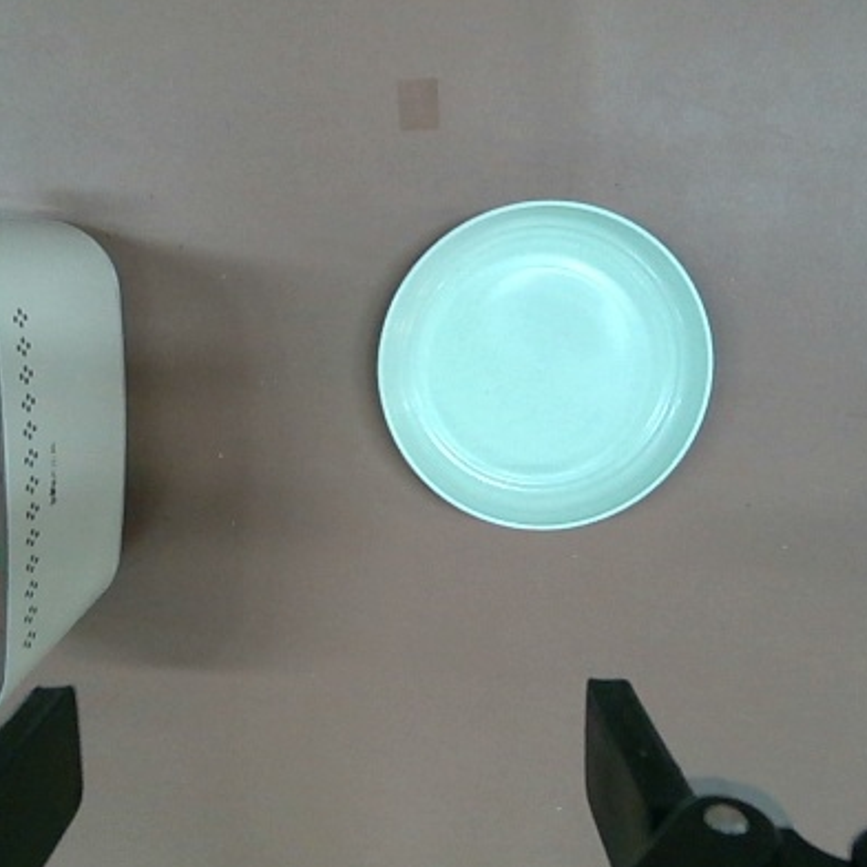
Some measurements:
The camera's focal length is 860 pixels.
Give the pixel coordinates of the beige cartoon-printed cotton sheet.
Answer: not in this picture
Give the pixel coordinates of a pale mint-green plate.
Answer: x=542, y=363
